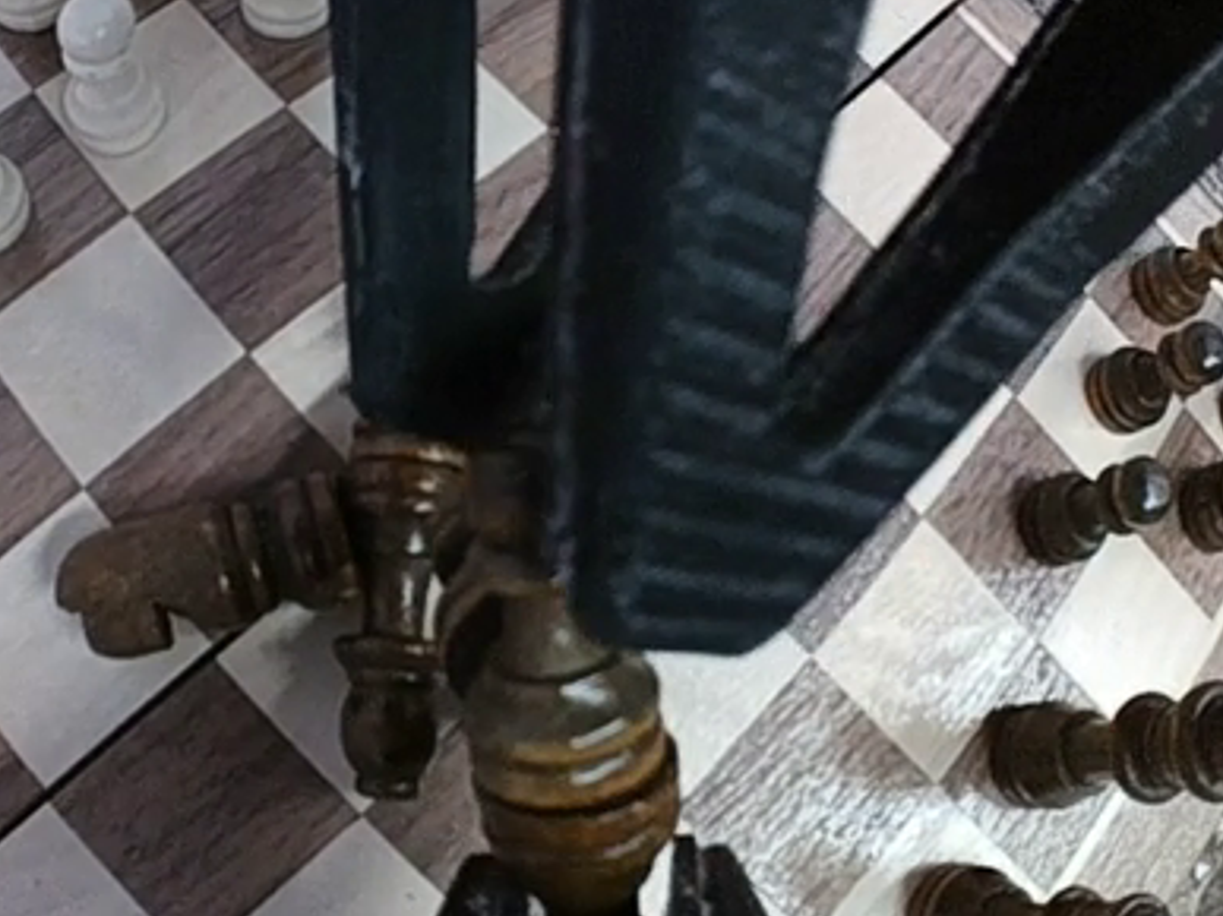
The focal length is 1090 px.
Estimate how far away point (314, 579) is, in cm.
12.8
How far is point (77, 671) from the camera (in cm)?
12.9
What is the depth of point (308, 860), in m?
0.13
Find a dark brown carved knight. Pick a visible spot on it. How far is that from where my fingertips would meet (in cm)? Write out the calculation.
Where the fingertips would meet: pixel (601, 895), depth ≈ 9.2 cm
Dark brown carved knight: pixel (191, 566), depth ≈ 12.4 cm
Forward = object depth - fingertip depth = 12.4 - 9.2 = 3.2 cm
Right of the fingertips ≈ -4.9 cm
Down from the fingertips ≈ -2.4 cm
Straight-line distance = √(forward² + right² + down²) = √(3.2² + (-4.9)² + (-2.4)²) = 6.3 cm
